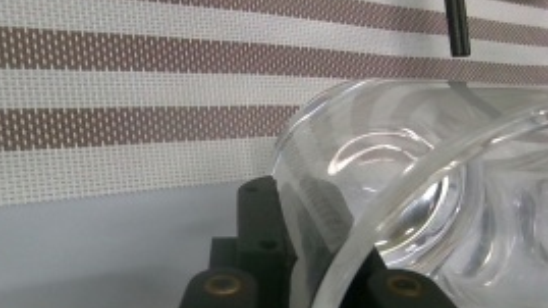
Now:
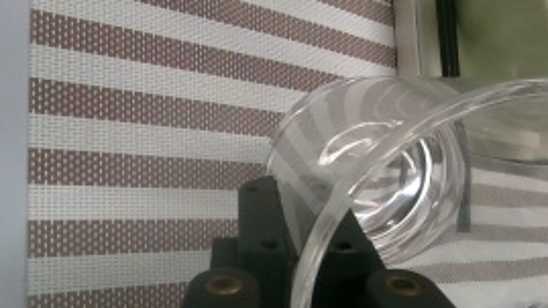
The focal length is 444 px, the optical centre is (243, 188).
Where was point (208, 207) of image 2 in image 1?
[150, 22]
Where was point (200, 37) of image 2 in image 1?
out of view
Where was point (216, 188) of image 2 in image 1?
[158, 1]
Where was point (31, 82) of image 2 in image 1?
out of view
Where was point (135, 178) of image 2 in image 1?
out of view
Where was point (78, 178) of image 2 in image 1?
out of view
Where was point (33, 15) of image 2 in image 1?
out of view
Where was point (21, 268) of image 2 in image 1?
out of view
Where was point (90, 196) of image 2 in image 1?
out of view
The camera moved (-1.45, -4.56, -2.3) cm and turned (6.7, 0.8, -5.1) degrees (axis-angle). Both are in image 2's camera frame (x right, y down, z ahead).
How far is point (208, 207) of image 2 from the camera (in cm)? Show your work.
In image 1: (150, 22)
Lens distortion: small
With the camera's turn undone = (150, 22) rotated by (-6.7, -0.8, 5.1) degrees = (159, 71)
Disparity in y = 71 − 207 = -136 px
Pixels from centre = 71 − 188 = -117 px
Depth = (focal length × move down − pixels from centre × move ahead) / disparity = (444 × (-4.56) − (-117) × (-2.3)) / (-136) = (-2024.64 − 269.1) / (-136) = -2293.74 / (-136) = 16.9 cm
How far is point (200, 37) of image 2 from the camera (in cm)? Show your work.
In image 1: out of view, so can't triangulate
Depth ≈ 17.4 cm
